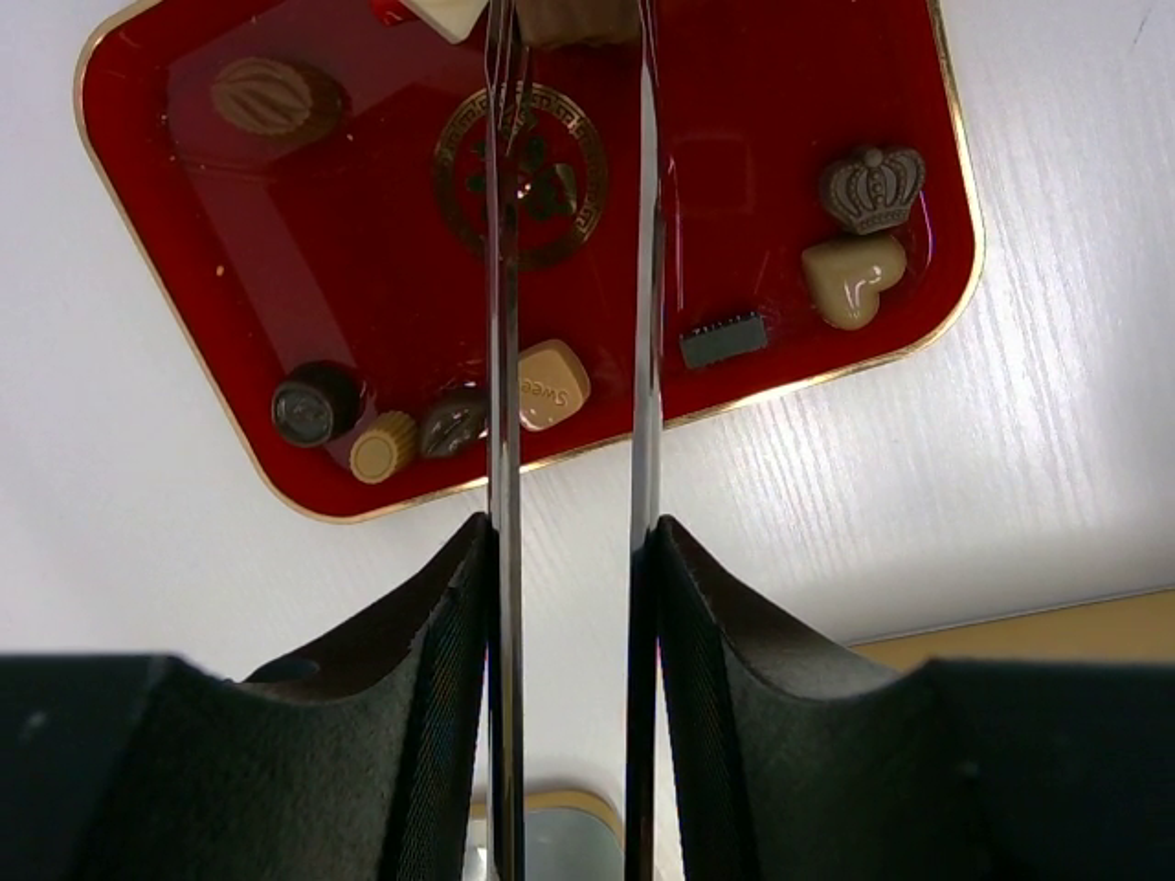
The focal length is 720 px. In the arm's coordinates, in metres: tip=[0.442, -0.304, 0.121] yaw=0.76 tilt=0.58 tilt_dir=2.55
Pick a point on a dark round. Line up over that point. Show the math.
Dark round: at (316, 402)
Going straight down, the gripper lands at: (614, 420)
Offset right in the picture ≈ -0.101 m
Offset up in the picture ≈ 0.003 m
Picture right, in the arm's axes = (cos(yaw), sin(yaw)) = (cos(0.76), sin(0.76)) = (0.725, 0.689)
Picture up, in the arm's axes = (-sin(yaw), cos(yaw)) = (-0.689, 0.725)
Move = offset right × picture right + offset up × picture up = -0.101 × (0.725, 0.689) + 0.003 × (-0.689, 0.725) = (-0.075, -0.067) m
New position = tip + move = (0.442, -0.304) + (-0.075, -0.067) = (0.367, -0.371) m
Distance to move = √((-0.075)² + (-0.067)²) = 0.101 m
Lined up before the move (within 0.02 m)? 0.101 ≥ 0.02, so no
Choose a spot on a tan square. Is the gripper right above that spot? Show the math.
Tan square: at (553, 384)
Going straight down, the gripper lands at: (614, 420)
Offset right in the picture ≈ -0.020 m
Offset up in the picture ≈ 0.011 m
Picture right, in the arm's axes = (cos(yaw), sin(yaw)) = (cos(0.76), sin(0.76)) = (0.725, 0.689)
Picture up, in the arm's axes = (-sin(yaw), cos(yaw)) = (-0.689, 0.725)
Move = offset right × picture right + offset up × picture up = -0.020 × (0.725, 0.689) + 0.011 × (-0.689, 0.725) = (-0.022, -0.006) m
New position = tip + move = (0.442, -0.304) + (-0.022, -0.006) = (0.420, -0.310) m
Distance to move = √((-0.022)² + (-0.006)²) = 0.023 m
Lined up (within 0.02 m)? 0.023 ≥ 0.02, so no
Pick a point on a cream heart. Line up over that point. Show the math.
Cream heart: at (849, 279)
Going straight down, the gripper lands at: (614, 420)
Offset right in the picture ≈ 0.067 m
Offset up in the picture ≈ 0.046 m
Picture right, in the arm's axes = (cos(yaw), sin(yaw)) = (cos(0.76), sin(0.76)) = (0.725, 0.689)
Picture up, in the arm's axes = (-sin(yaw), cos(yaw)) = (-0.689, 0.725)
Move = offset right × picture right + offset up × picture up = 0.067 × (0.725, 0.689) + 0.046 × (-0.689, 0.725) = (0.017, 0.080) m
New position = tip + move = (0.442, -0.304) + (0.017, 0.080) = (0.459, -0.224) m
Distance to move = √(0.017² + 0.080²) = 0.082 m
Lined up before the move (within 0.02 m)? 0.082 ≥ 0.02, so no
